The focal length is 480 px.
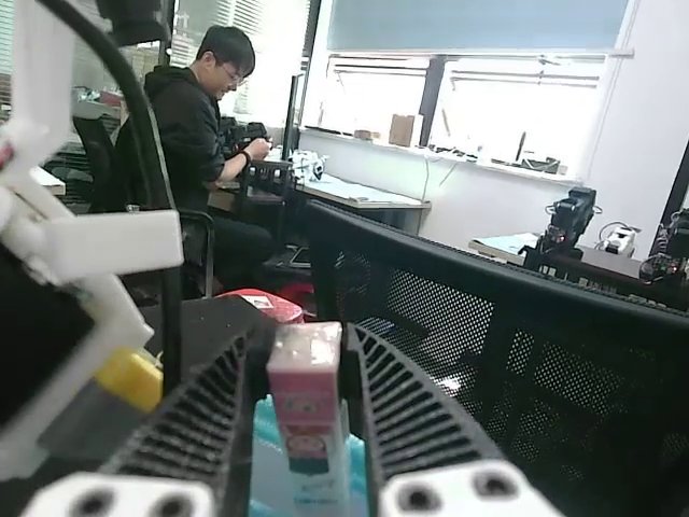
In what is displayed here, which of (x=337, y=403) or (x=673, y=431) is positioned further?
(x=673, y=431)

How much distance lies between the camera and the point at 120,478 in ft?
0.254

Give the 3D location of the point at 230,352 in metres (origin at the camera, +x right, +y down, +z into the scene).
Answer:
(-0.029, 0.023, 0.116)

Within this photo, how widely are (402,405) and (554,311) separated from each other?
1.163 ft

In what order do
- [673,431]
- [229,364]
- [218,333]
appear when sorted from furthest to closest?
[218,333]
[673,431]
[229,364]

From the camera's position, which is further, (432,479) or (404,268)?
(404,268)

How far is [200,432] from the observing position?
89mm

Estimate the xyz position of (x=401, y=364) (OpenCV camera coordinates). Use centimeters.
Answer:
(1.1, 2.4, 11.1)

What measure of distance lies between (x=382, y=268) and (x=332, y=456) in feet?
1.245

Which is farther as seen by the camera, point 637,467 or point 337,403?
point 637,467

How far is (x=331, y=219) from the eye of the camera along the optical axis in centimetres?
53.1

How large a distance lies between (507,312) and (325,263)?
0.220 m

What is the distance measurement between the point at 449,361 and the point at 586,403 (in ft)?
0.414

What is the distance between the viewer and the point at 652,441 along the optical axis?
0.404m

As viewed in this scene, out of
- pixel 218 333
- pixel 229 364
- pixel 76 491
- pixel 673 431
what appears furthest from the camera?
pixel 218 333

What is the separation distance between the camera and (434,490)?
0.078 m

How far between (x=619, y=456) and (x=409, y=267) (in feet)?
0.804

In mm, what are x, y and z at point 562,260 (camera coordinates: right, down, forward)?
(536, 3, 1243)

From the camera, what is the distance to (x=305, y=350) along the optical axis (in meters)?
0.130

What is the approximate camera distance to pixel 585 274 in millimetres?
1212

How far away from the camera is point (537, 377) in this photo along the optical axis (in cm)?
44.1

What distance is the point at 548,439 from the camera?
1.477 ft

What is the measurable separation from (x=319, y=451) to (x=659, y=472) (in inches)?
15.72
